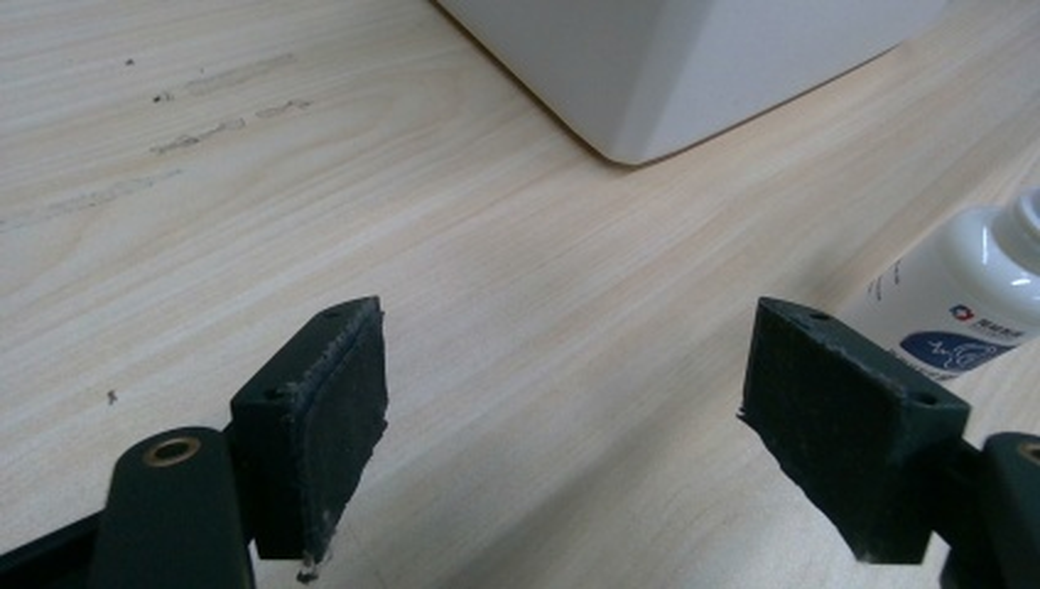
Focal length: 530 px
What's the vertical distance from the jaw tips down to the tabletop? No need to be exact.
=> The drop is 33 mm.
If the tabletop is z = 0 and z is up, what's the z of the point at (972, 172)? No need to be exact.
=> Its height is 0 mm.
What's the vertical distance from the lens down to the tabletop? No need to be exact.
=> It's 130 mm up.
